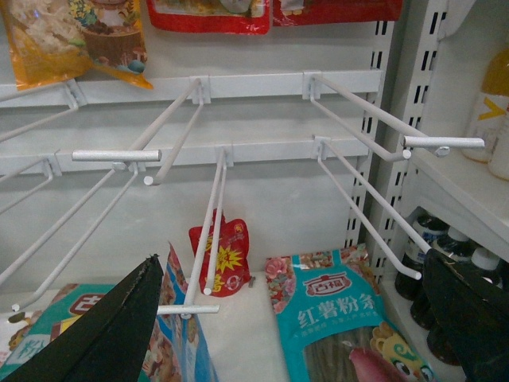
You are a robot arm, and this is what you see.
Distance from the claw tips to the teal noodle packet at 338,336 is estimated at 41 cm.
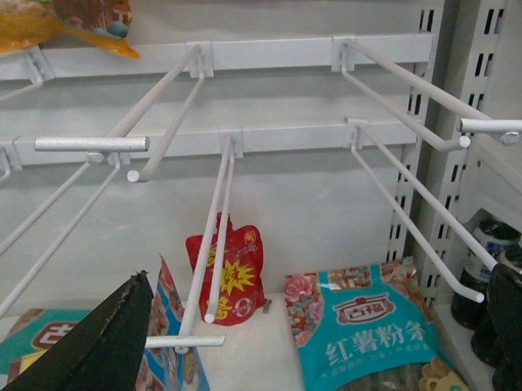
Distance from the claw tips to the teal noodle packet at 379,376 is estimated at 41 cm.
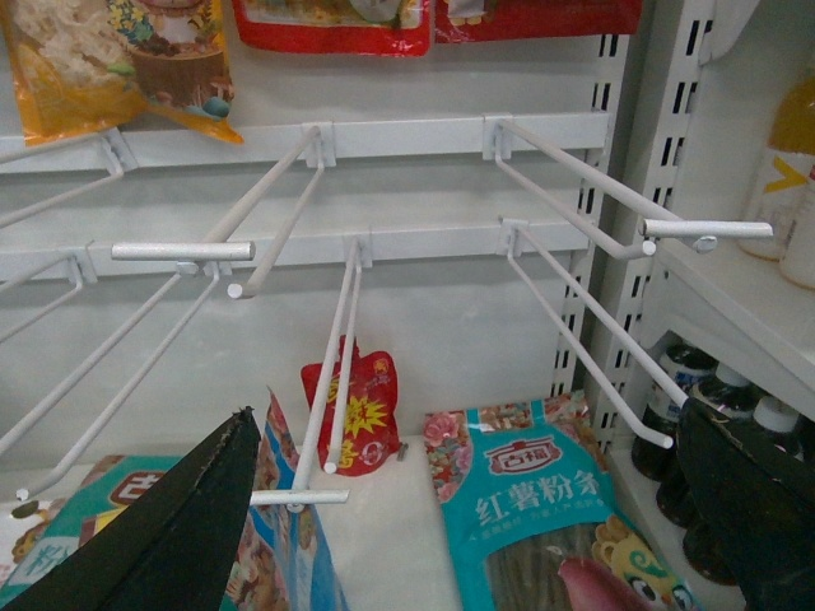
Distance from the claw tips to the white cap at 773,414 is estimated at 44 cm.
